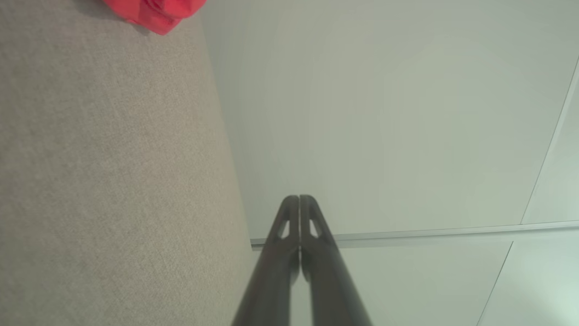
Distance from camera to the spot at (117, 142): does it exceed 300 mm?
no

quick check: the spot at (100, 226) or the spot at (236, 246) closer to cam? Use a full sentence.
Of the spot at (236, 246) and the spot at (100, 226), the one nearer the lens is the spot at (100, 226).

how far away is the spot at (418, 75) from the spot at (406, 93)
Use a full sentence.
The segment joining the spot at (406, 93) and the spot at (418, 75) has a length of 33 mm.

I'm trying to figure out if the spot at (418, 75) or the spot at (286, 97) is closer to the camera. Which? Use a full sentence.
Checking the spot at (418, 75) against the spot at (286, 97), the one with less depth is the spot at (418, 75).

